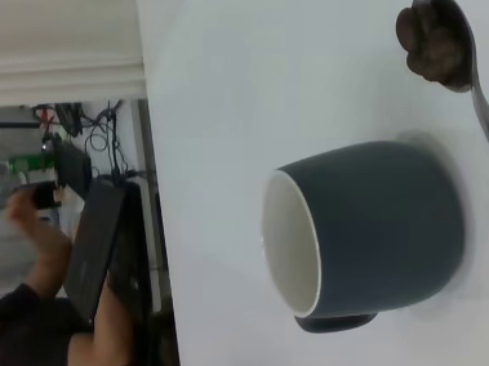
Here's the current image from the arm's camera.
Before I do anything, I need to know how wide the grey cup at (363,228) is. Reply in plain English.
Around 4.5 inches, I'd say.
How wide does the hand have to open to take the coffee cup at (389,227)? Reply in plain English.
4.5 inches, roughly.
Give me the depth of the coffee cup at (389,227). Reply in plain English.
I'd say 15.5 inches.
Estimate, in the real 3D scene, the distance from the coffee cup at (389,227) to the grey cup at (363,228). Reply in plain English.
I get 0.6 inches.
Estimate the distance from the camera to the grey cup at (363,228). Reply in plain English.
About 15.3 inches from the camera.
